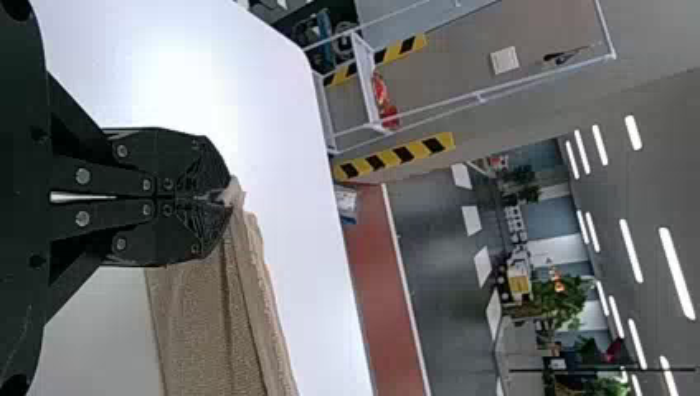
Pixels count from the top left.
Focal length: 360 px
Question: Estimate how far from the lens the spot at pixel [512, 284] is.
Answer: Approx. 25.8 feet.

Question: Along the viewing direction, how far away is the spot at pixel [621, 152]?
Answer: Approx. 19.7 feet.

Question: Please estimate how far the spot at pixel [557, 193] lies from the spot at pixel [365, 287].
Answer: Approx. 42.6 feet.

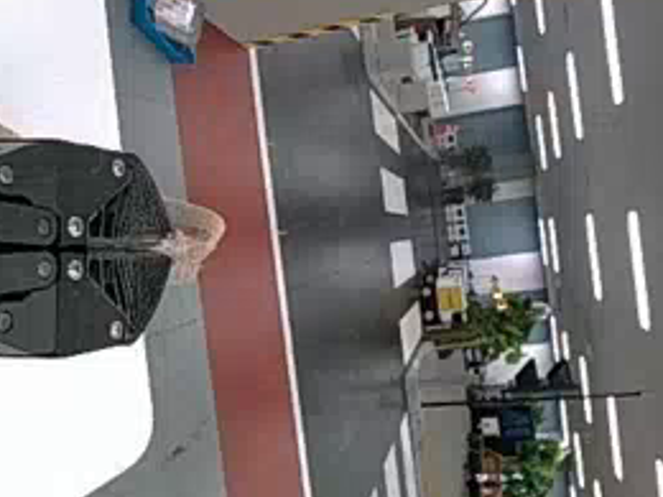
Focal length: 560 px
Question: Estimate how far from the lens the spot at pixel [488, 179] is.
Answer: Approx. 39.5 feet.

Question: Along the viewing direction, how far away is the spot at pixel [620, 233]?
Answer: Approx. 20.7 feet.

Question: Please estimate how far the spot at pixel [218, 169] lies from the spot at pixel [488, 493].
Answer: Approx. 35.4 feet.

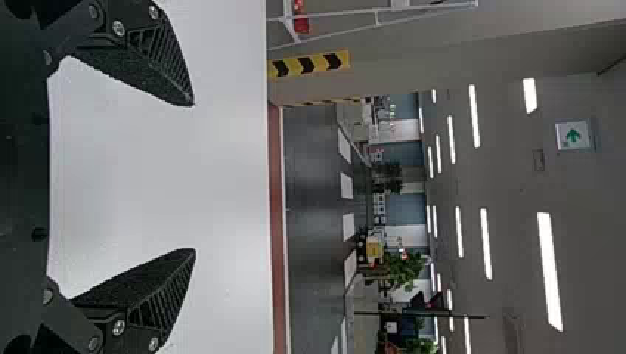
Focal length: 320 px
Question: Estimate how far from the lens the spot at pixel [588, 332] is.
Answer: Approx. 9.5 feet.

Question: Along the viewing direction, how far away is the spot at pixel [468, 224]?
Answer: Approx. 23.8 feet.

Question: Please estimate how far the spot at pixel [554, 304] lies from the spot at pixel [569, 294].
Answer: Approx. 1.1 feet.

